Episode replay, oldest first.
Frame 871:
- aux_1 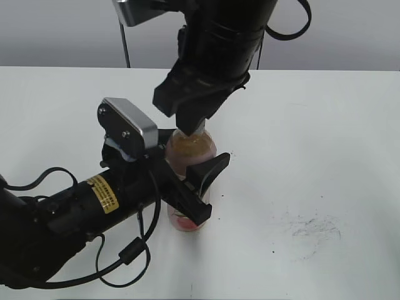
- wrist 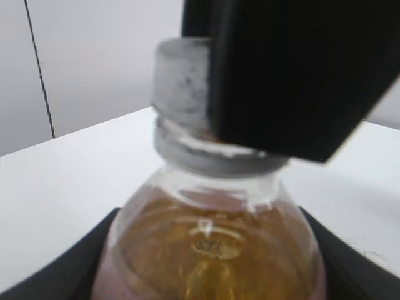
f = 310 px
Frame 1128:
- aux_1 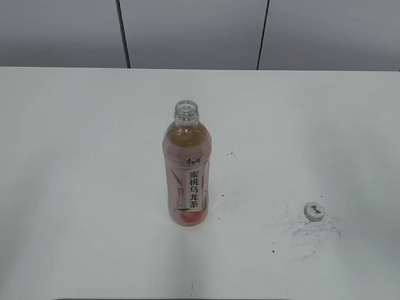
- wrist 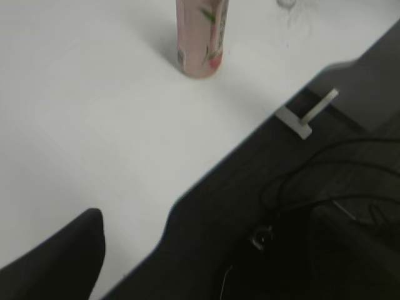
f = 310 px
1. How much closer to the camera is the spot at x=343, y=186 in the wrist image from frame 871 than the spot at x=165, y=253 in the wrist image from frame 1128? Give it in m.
0.621 metres.
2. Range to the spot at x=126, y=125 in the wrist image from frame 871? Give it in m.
Approximately 0.530 metres.
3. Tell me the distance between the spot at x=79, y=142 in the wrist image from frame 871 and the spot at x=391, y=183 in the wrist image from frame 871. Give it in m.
Approximately 0.417 metres.
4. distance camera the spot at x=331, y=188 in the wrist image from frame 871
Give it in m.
Approximately 0.348 metres.
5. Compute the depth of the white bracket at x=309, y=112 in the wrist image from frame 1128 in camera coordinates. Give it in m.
Approximately 1.151 metres.
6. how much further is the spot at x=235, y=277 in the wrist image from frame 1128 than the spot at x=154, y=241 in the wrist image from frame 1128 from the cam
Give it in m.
Approximately 0.632 metres.
